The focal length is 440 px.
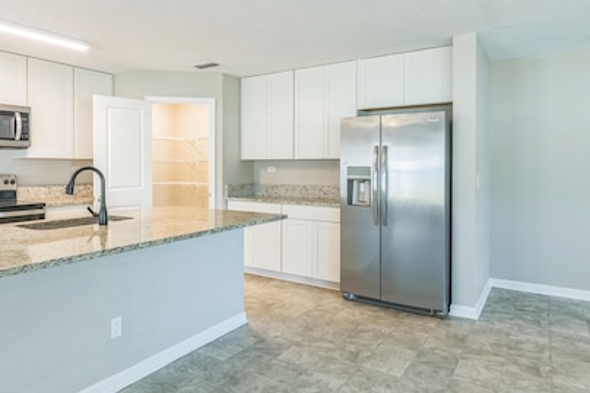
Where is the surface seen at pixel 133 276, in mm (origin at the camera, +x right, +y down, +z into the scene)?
(-988, 487, 2574)

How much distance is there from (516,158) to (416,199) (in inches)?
60.4

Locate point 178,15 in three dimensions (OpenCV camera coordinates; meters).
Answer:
(-0.85, -1.33, 3.03)

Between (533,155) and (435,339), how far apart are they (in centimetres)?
237

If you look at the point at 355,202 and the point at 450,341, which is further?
the point at 355,202

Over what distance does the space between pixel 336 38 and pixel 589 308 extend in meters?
3.34

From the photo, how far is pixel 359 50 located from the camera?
427 centimetres

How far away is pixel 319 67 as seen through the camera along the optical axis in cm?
489

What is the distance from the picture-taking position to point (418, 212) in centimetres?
400

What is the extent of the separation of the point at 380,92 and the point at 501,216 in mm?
1854

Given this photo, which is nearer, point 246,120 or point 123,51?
point 123,51

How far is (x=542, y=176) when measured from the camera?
188 inches

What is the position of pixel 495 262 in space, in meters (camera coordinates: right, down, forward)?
(2.08, 0.68, 5.07)

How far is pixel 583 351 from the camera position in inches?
136

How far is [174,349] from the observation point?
290 centimetres

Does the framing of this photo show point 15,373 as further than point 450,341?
No

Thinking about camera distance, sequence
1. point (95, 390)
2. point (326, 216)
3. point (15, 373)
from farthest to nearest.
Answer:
point (326, 216)
point (95, 390)
point (15, 373)

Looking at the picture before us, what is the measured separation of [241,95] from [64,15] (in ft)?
8.85

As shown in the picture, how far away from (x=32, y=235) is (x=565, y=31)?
4233 millimetres

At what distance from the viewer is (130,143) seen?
4.59 meters

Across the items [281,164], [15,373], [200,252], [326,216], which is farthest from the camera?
[281,164]

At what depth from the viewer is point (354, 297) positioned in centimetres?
441

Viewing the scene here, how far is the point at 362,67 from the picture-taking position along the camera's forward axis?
182 inches
